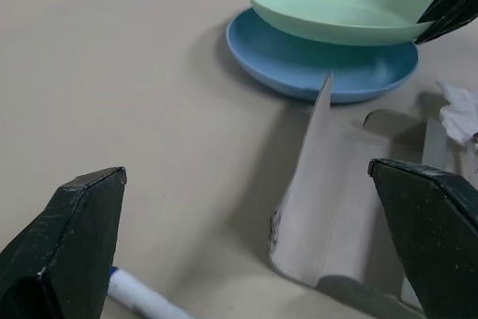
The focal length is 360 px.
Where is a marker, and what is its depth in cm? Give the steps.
Position in the image: (147, 304)
Opposite edges: (145, 317), (161, 295)
Span in pixels = sqrt((161 - 145)^2 + (317 - 295)^2) = 27 px
True span: about 1.3 cm
Depth = focal length * true span / span in pixels = 360 * 1.3 / 27 = 17.3 cm
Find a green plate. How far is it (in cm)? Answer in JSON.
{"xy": [332, 5], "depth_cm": 43.2}
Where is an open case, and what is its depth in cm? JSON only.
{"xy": [332, 190], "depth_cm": 24.5}
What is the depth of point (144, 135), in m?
0.284
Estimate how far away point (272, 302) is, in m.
0.190
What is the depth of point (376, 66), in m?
0.351
